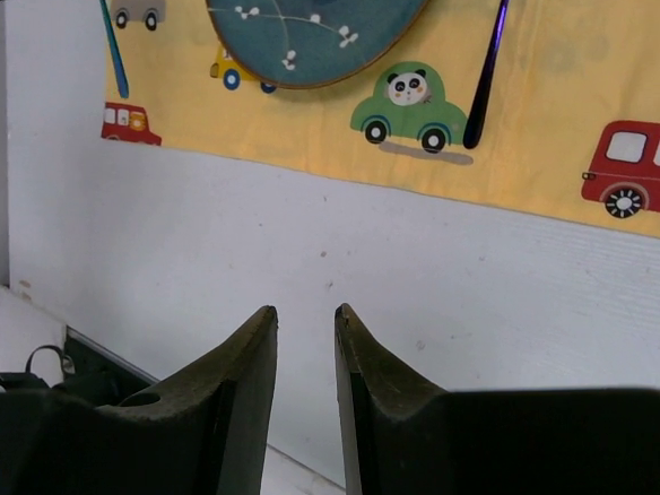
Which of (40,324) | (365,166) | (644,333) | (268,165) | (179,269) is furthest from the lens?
(40,324)

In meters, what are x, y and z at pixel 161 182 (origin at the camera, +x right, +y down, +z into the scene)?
(-0.179, -0.069, 0.468)

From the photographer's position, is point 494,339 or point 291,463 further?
point 291,463

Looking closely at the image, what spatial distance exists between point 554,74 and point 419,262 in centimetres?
15.1

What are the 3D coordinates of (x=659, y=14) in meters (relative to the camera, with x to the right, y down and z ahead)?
(0.182, -0.129, 0.250)

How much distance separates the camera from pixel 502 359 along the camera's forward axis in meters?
0.318

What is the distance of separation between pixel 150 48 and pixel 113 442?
489mm

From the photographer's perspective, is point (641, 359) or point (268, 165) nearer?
point (641, 359)

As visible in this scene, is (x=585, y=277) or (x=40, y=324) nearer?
(x=585, y=277)

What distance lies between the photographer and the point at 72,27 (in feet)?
1.666

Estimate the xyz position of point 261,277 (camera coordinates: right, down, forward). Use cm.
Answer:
(-6.4, 2.8, 41.7)

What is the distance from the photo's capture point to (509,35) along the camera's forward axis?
288 millimetres

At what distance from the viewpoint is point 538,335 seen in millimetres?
304

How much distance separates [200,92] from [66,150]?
9.46 inches

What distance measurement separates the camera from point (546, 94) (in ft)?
0.924

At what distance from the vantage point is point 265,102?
388 millimetres

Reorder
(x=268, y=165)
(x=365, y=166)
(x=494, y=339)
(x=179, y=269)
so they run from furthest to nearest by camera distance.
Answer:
(x=179, y=269)
(x=268, y=165)
(x=365, y=166)
(x=494, y=339)

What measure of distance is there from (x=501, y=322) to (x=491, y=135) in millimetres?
129

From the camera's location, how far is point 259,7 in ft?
1.195

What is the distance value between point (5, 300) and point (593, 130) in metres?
0.793

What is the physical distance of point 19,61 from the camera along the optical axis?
572 mm

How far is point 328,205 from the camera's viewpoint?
0.372 meters

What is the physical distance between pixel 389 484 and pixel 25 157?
27.68 inches
